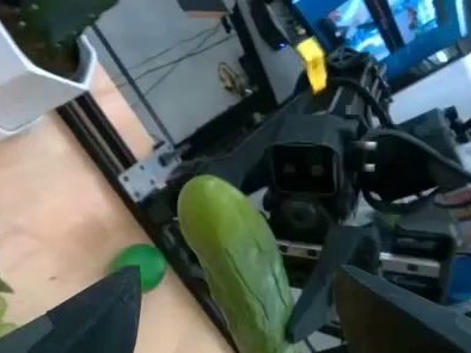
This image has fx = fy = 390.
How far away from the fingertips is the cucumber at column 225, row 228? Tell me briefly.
Close to 67 mm.
